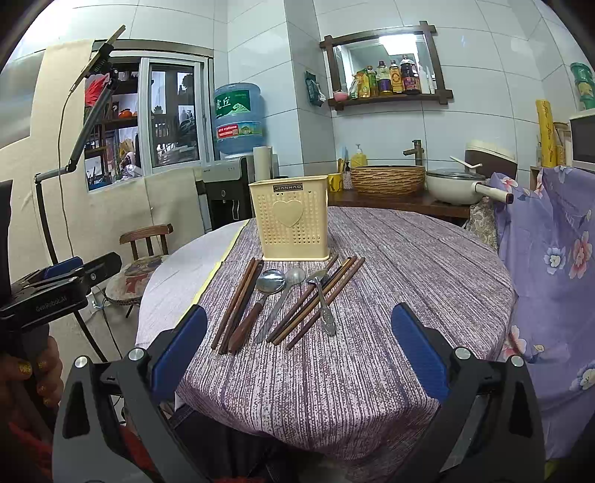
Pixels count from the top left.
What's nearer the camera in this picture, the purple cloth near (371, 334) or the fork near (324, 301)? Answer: the purple cloth
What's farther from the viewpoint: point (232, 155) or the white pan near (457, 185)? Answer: point (232, 155)
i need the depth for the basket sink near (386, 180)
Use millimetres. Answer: 895 mm
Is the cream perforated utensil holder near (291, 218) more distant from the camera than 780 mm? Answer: no
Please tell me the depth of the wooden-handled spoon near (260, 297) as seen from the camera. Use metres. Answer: 0.332 m
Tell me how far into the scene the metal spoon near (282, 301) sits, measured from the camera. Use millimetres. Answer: 314 mm
